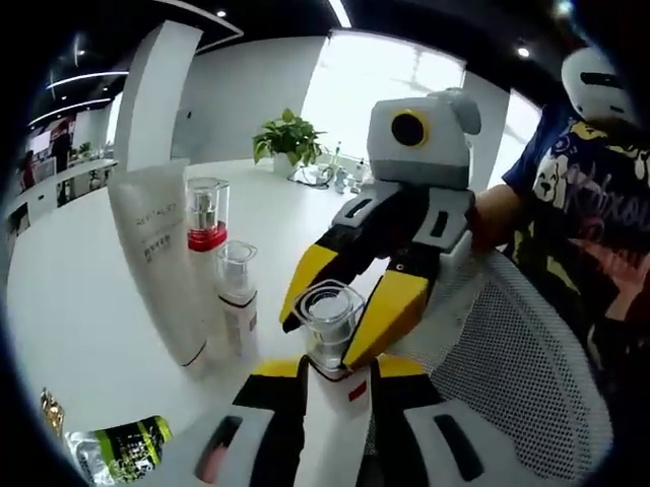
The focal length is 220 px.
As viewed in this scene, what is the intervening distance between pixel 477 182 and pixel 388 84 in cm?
152.4

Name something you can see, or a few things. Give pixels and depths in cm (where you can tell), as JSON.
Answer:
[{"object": "small clear-capped bottle", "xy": [237, 299]}, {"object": "clear cap", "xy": [327, 323]}, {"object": "white table", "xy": [81, 325]}, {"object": "grey mesh chair", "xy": [508, 375]}, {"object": "white tube", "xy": [157, 259], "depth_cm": 9.6}, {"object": "green packet", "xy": [122, 446]}]

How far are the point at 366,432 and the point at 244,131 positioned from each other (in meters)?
2.99

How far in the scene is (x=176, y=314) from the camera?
0.12 m

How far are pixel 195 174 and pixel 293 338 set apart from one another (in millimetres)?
975

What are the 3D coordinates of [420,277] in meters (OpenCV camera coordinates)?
(0.039, 0.010, 0.091)

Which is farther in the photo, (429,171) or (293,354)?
(293,354)

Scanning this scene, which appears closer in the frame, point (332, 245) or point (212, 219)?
point (332, 245)

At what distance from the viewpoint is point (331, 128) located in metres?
2.12

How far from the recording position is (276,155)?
1040 mm

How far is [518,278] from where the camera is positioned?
167 millimetres

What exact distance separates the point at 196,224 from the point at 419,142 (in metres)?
0.17

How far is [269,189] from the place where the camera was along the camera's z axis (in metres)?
0.79

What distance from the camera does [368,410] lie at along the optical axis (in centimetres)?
17.6

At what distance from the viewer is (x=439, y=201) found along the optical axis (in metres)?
0.12

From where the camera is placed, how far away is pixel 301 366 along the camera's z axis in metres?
0.09

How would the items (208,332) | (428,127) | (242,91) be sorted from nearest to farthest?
(428,127) → (208,332) → (242,91)

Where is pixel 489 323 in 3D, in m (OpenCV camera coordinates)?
(0.171, 0.074, 0.185)
